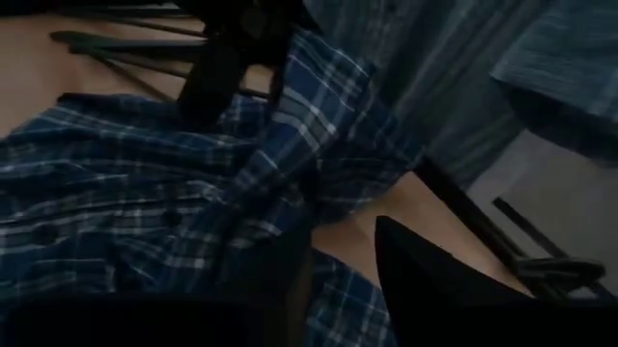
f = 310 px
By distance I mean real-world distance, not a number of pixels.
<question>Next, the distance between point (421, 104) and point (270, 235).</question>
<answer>29.7 cm</answer>
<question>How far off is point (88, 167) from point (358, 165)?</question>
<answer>27.1 cm</answer>
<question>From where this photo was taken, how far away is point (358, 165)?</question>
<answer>28.3 cm</answer>
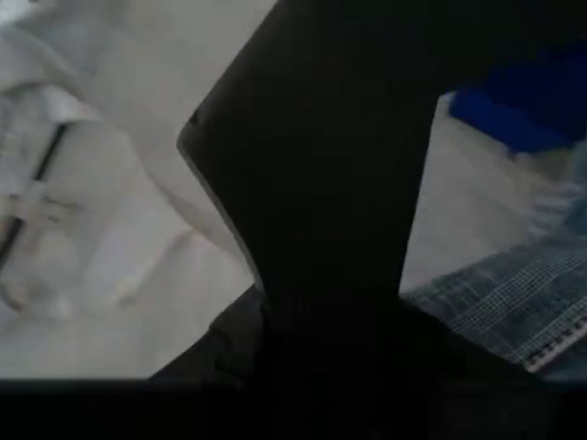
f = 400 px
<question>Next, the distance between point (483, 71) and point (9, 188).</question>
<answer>37.3 cm</answer>
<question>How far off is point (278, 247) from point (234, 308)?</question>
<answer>1.6 cm</answer>
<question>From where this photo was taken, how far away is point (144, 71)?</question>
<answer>33.8 cm</answer>
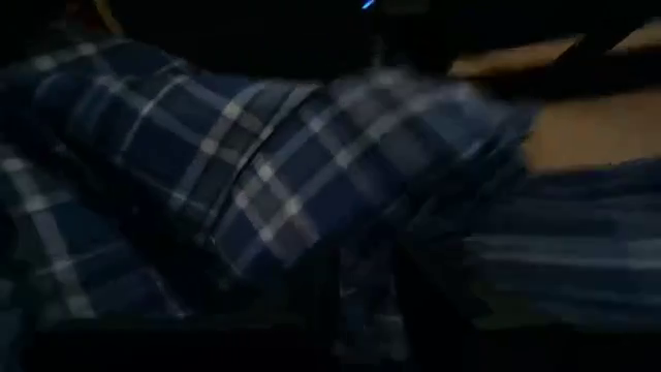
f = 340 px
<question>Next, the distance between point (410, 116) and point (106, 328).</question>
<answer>7.9 cm</answer>
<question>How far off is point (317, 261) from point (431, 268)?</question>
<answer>2.7 cm</answer>
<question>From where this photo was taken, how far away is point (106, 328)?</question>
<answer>3.5 cm</answer>
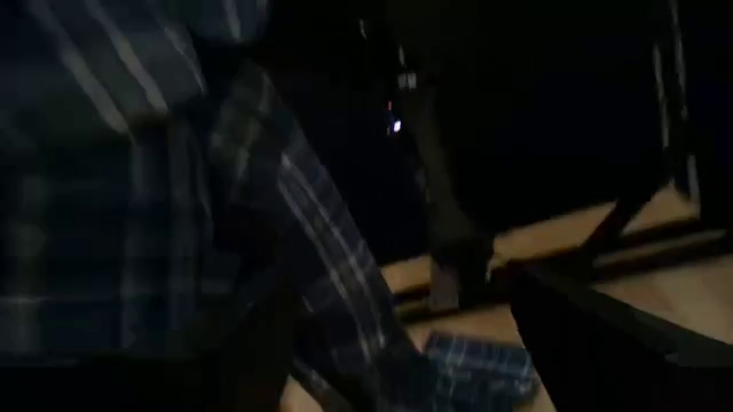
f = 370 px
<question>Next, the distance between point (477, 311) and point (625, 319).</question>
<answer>53.5 cm</answer>
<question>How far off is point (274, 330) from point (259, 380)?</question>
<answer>1.1 cm</answer>
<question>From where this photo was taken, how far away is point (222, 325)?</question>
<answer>6.7 cm</answer>
